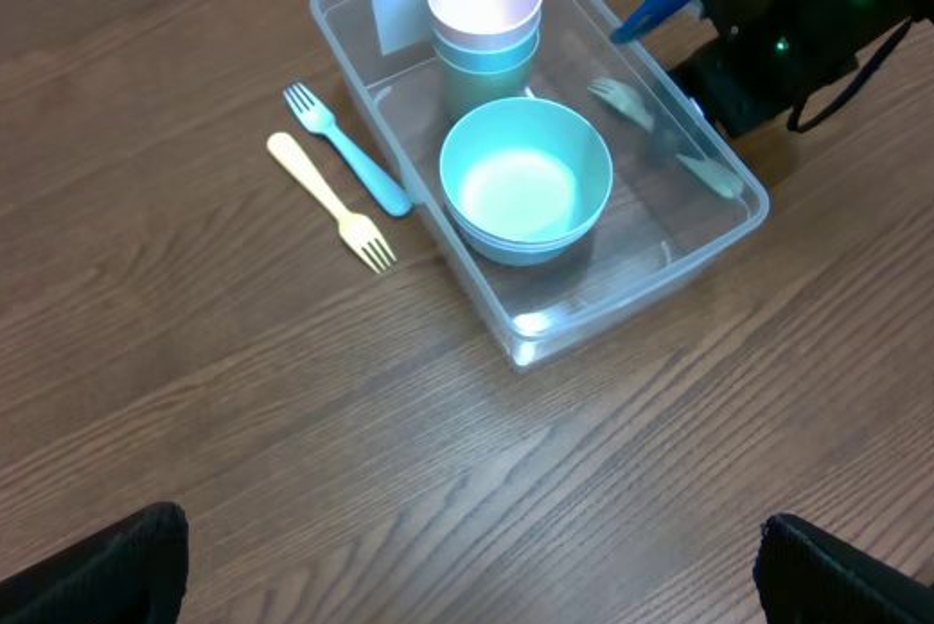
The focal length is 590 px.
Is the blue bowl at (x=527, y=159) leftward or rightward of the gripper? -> From what I can see, right.
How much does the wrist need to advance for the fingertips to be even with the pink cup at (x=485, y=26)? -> About 35.4 centimeters.
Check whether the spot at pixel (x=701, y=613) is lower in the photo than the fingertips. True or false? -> True.
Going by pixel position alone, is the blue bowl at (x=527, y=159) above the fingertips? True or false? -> True.
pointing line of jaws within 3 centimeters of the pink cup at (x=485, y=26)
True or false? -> False.
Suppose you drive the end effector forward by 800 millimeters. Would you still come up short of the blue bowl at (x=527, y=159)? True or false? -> False.
